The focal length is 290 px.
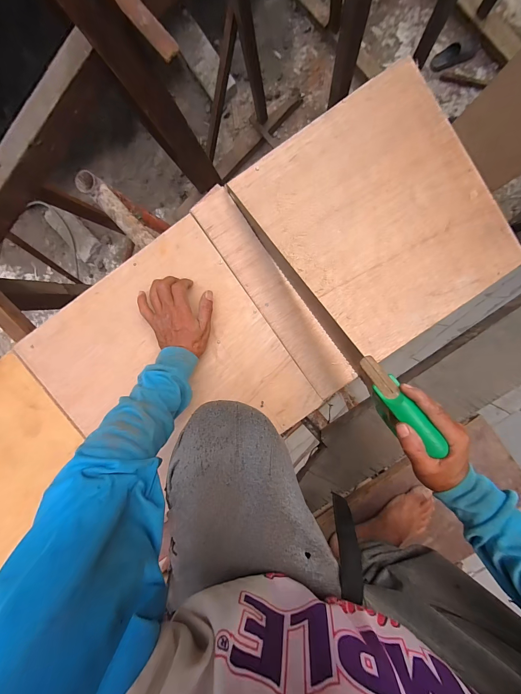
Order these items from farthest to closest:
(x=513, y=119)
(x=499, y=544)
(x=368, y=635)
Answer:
(x=513, y=119) → (x=499, y=544) → (x=368, y=635)

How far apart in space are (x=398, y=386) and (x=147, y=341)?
0.399 meters

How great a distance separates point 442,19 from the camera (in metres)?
1.529

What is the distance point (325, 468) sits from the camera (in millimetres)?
570

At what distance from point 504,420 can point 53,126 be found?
1501 mm

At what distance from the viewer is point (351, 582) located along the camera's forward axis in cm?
31.2

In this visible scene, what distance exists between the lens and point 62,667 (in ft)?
0.528

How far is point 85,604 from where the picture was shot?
0.196m

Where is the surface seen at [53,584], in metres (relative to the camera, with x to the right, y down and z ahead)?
(-0.151, 0.173, 0.203)

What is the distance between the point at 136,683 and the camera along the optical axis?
154mm

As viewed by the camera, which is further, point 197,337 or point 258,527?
point 197,337

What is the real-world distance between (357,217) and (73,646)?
1.986 feet

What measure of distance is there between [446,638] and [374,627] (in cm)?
18.5

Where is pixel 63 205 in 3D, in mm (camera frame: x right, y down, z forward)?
(-923, -656, 1380)

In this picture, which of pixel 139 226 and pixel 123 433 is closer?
pixel 123 433

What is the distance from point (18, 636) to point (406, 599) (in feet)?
1.520

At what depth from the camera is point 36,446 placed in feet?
1.727

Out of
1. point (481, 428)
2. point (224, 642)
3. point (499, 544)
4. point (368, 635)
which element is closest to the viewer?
point (224, 642)

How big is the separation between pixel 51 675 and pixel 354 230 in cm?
60.1

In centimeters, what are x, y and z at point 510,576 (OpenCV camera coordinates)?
(27.3, 25.2, 30.3)

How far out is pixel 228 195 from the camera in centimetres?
50.1

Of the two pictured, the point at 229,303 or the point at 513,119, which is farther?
the point at 513,119

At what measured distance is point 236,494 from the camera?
0.894 feet
